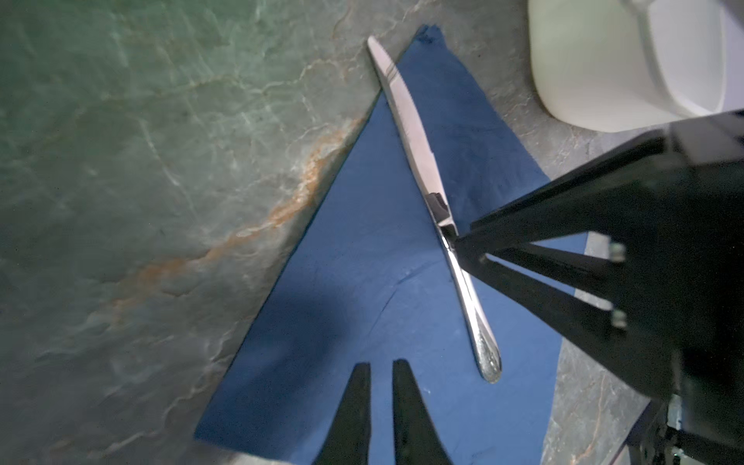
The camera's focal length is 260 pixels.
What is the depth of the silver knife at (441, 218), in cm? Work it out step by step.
Actual size ≈ 19.1 cm
Opposite edges: (381, 45), (497, 380)
Apparent size = sqrt((497 - 381)^2 + (380 - 45)^2) = 355 px
Distance from the camera = focal length * actual size / apparent size = 260 * 19.1 / 355 = 14.0 cm
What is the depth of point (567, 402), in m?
0.21
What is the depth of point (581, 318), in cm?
9.4
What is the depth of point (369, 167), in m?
0.12
